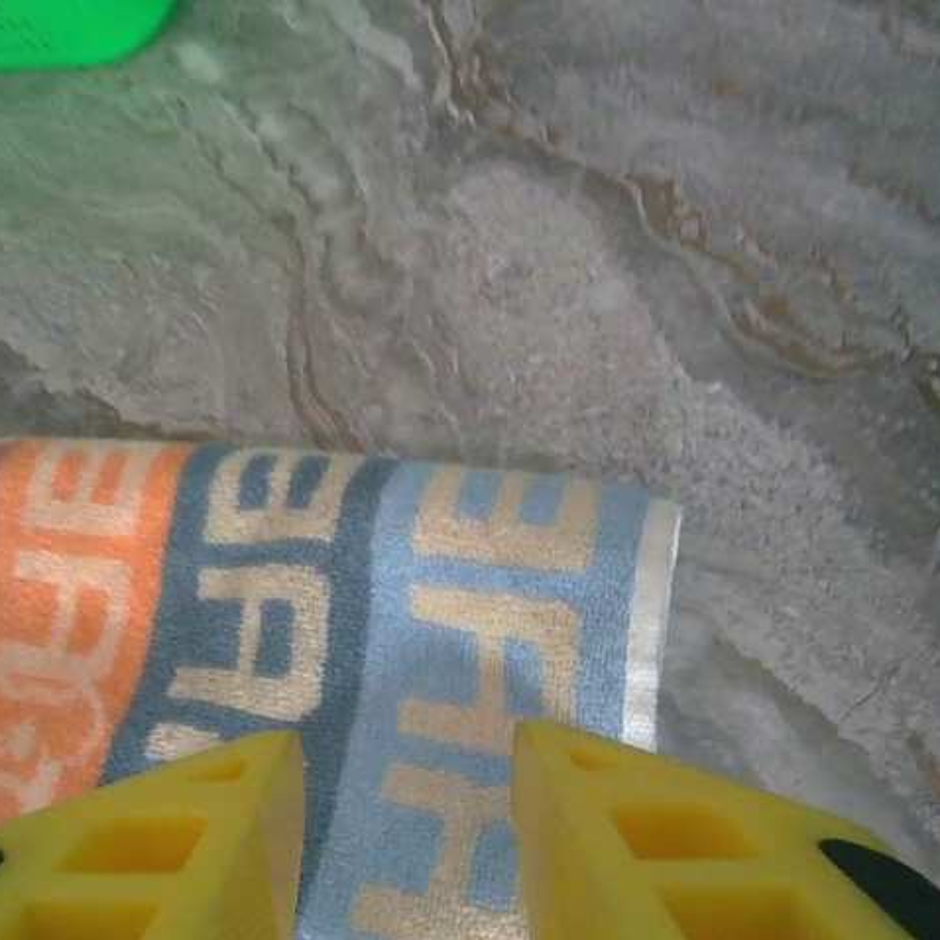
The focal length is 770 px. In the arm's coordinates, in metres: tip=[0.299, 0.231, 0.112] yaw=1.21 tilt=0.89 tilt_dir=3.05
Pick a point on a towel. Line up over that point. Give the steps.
Towel: pixel (32, 620)
Spot straight below the gripper: (540, 779)
Offset right in the image ≈ -0.135 m
Offset up in the image ≈ 0.043 m
Image right, in the arm's axes = (cos(yaw), sin(yaw)) = (cos(1.21), sin(1.21)) = (0.353, 0.936)
Image up, in the arm's axes = (-sin(yaw), cos(yaw)) = (-0.936, 0.353)
Move = offset right × image right + offset up × image up = -0.135 × (0.353, 0.936) + 0.043 × (-0.936, 0.353) = (-0.088, -0.111) m
Target = tip + move = (0.299, 0.231) + (-0.088, -0.111) = (0.211, 0.120) m
Distance to move = √((-0.088)² + (-0.111)²) = 0.142 m
Lined up before moving (within 0.02 m)? 0.142 ≥ 0.02, so no
